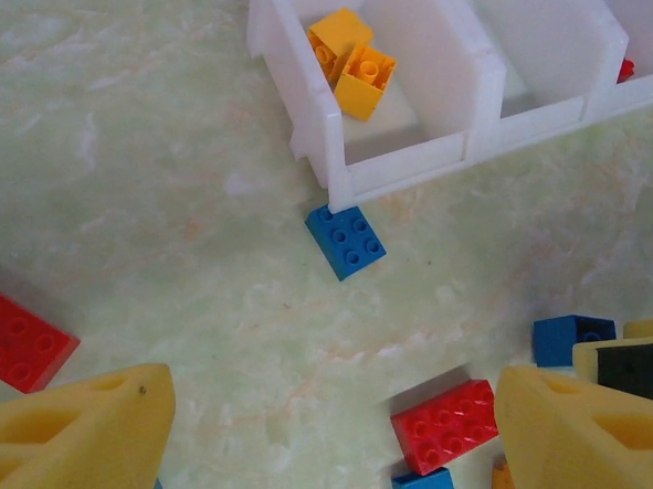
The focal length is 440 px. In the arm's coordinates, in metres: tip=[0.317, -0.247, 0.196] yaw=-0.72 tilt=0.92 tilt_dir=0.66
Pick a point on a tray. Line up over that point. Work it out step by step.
Tray: pixel (418, 158)
Where the gripper would land: (260, 383)
Error right in the picture ≈ 0.089 m
Error up in the picture ≈ 0.141 m
Picture right, in the arm's axes = (cos(yaw), sin(yaw)) = (cos(-0.72), sin(-0.72)) = (0.752, -0.659)
Picture up, in the arm's axes = (-sin(yaw), cos(yaw)) = (0.659, 0.752)
Move = error right × picture right + error up × picture up = 0.089 × (0.752, -0.659) + 0.141 × (0.659, 0.752) = (0.160, 0.047) m
Target = tip + move = (0.317, -0.247) + (0.160, 0.047) = (0.477, -0.200) m
Distance to move = √(0.160² + 0.047²) = 0.167 m
Already lined up (within 0.02 m)? 0.167 ≥ 0.02, so no
